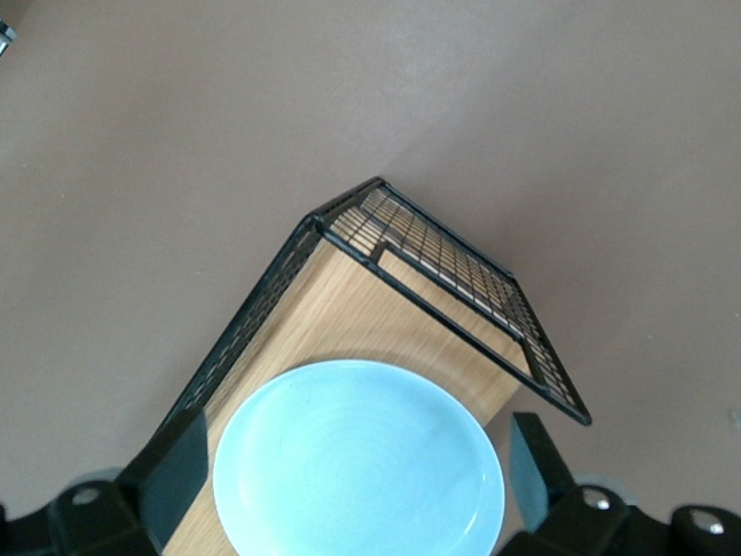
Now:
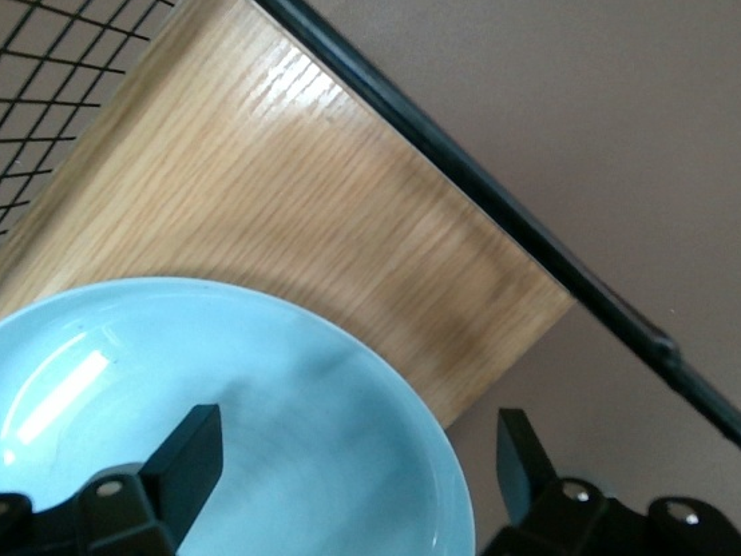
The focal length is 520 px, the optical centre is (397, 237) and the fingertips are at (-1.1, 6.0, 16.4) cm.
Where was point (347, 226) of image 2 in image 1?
[422, 325]
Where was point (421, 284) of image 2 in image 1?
[463, 351]
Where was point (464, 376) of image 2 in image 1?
[491, 397]
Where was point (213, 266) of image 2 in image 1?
[355, 349]
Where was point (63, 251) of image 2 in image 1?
[280, 347]
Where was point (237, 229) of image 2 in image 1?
[367, 330]
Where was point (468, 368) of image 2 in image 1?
[493, 393]
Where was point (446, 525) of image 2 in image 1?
[488, 480]
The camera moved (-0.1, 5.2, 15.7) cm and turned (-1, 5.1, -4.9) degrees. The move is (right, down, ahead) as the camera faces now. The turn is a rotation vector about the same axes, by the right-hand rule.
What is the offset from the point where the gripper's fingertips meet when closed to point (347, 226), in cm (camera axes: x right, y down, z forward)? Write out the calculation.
Same point in image 1: (422, 325)
Lens distortion: small
Corrected for the turn = (422, 325) rotated by (1, -5.1, 4.9) degrees = (369, 316)
Disparity in y = 316 - 226 = 90 px
Pixels from centre = 316 - 237 = 79 px
Depth = (focal length * move down - pixels from centre * move ahead) / disparity = (520 * 5.2 - 79 * 15.7) / 90 = (2704 - 1240.3) / 90 = 1463.7 / 90 = 16.3 cm
Right of the camera = (x - centre x) * depth / focal length = (347 - 397) * 16.3 / 520 = -1.6 cm
Down from the camera = (y - centre y) * depth / focal length = (226 - 237) * 16.3 / 520 = -0.3 cm
From the fingertips = (right, down, depth) - fingertips = (-1.6, -0.3, 16.3) - (-1.1, 6.0, 16.4) = (-0.5, -6.3, -0.1) cm
Is that point where the fingertips would close? no
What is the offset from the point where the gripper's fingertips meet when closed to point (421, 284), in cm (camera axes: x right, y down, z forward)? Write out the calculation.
Same point in image 1: (463, 351)
Lens distortion: small
Corrected for the turn = (463, 351) rotated by (1, -5.1, 4.9) degrees = (407, 344)
Disparity in y = 344 - 284 = 60 px
Pixels from centre = 344 - 237 = 107 px
Depth = (focal length * move down - pixels from centre * move ahead) / disparity = (520 * 5.2 - 107 * 15.7) / 60 = (2704 - 1679.9) / 60 = 1024.1 / 60 = 17.1 cm
Right of the camera = (x - centre x) * depth / focal length = (421 - 397) * 17.1 / 520 = 0.8 cm
Down from the camera = (y - centre y) * depth / focal length = (284 - 237) * 17.1 / 520 = 1.5 cm
From the fingertips = (right, down, depth) - fingertips = (0.8, 1.5, 17.1) - (-1.1, 6.0, 16.4) = (1.9, -4.5, 0.7) cm
Is that point where the fingertips would close? no
